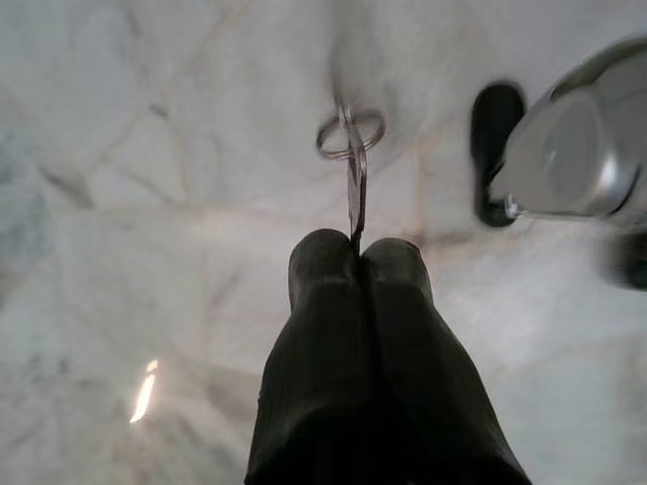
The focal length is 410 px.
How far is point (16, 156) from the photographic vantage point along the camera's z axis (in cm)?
79.2

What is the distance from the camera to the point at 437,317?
6.9 cm

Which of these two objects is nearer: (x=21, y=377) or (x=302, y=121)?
(x=302, y=121)

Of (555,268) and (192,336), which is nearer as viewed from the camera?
(555,268)

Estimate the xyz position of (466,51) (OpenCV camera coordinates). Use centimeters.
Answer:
(18.6, -25.1, 54.3)

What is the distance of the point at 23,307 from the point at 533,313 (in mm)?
982

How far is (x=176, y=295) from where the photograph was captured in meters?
0.779

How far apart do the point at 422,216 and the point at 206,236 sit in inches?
14.45

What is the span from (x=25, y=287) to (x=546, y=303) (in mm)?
983

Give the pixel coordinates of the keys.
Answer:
[351,152]

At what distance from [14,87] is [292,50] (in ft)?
1.816

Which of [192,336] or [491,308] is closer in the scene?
[491,308]

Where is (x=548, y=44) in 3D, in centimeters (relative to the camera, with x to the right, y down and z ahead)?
(28.5, -25.0, 52.3)

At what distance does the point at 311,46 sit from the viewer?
1.893ft

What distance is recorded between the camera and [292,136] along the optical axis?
620mm

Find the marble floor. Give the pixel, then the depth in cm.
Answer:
[153, 202], 72.4 cm

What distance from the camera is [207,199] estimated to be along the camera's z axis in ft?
2.253

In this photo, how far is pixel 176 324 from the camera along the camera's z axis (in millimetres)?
799

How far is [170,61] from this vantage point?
2.043 ft
